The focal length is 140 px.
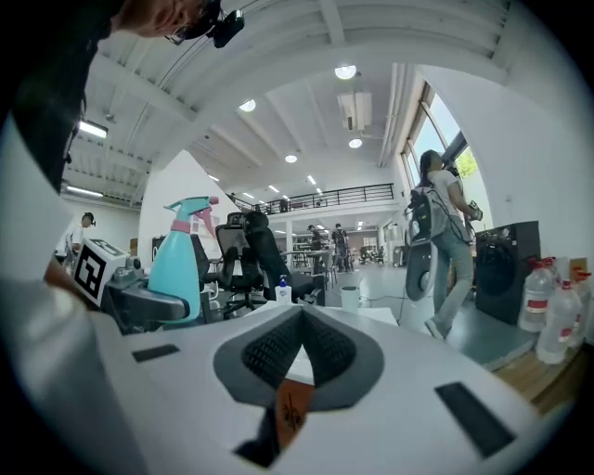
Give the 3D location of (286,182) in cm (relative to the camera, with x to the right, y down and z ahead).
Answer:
(-84.6, -297.7, 730.8)

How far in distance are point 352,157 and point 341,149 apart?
671 millimetres

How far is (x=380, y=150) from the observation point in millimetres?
5324

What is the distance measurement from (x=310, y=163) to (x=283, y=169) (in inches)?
57.52

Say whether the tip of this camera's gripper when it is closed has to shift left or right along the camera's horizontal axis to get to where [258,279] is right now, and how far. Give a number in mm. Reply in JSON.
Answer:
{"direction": "left", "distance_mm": 462}

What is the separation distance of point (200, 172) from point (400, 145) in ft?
22.75

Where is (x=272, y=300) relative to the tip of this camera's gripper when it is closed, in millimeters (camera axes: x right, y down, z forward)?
(-245, 490, 1019)

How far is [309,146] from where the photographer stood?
6.05m

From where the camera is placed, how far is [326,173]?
21.527ft

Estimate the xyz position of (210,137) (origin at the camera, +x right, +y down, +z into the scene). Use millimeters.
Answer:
(-3896, -4220, 4586)

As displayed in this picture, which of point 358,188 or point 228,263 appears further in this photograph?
point 358,188

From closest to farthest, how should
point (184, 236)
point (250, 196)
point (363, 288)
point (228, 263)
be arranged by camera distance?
point (184, 236), point (228, 263), point (363, 288), point (250, 196)

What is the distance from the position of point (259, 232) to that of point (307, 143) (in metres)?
6.53

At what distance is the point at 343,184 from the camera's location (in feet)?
20.61

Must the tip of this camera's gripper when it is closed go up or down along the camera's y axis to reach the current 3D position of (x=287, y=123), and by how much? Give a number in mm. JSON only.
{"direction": "up", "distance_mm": 4560}

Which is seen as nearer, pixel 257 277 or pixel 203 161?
pixel 257 277

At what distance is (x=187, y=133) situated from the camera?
13.098 ft

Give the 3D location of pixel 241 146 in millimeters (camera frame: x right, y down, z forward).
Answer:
(-2805, -4243, 5574)

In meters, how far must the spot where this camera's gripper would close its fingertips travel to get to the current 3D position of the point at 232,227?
1.44

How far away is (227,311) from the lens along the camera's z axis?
1467 millimetres

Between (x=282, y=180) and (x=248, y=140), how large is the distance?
2.60 m

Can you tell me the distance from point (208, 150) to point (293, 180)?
4.48 meters

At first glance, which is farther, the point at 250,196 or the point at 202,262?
the point at 250,196

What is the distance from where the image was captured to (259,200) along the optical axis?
8100 mm

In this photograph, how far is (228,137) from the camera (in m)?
4.87

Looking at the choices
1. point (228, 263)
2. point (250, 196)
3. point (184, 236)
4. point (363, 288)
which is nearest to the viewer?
point (184, 236)

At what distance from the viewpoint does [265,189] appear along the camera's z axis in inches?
307.39
